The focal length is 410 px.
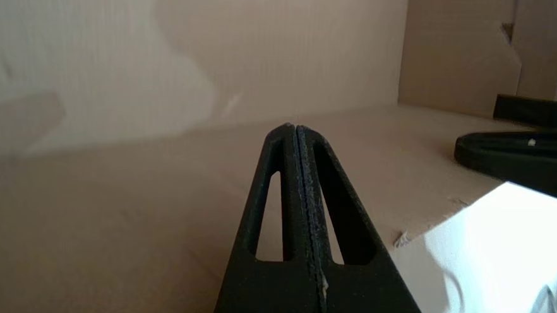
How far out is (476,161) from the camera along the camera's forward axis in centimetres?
21.6

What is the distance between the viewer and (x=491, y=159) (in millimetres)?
211

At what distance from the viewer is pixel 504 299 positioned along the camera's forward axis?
65.8cm

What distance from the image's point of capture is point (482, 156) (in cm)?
21.4

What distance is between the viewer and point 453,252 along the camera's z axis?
0.486m

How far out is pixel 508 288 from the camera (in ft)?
2.162
